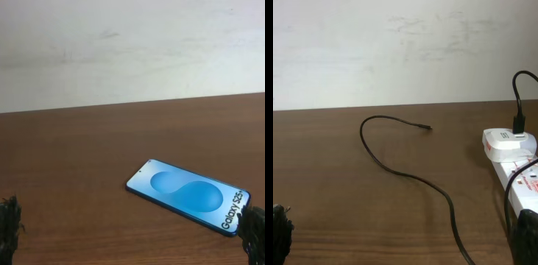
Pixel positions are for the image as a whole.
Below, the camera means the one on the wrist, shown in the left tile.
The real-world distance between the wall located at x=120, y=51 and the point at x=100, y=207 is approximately 38 cm.
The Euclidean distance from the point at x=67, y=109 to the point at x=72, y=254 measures 43 cm.
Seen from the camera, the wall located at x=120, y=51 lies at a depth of 57 cm.
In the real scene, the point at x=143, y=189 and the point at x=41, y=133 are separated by 30 cm, point to point.
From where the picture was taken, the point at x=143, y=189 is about 34 cm away.
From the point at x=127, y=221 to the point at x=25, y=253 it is 12 cm.
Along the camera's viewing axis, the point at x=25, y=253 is 28 cm out.
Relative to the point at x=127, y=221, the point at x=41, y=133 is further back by 23 cm.
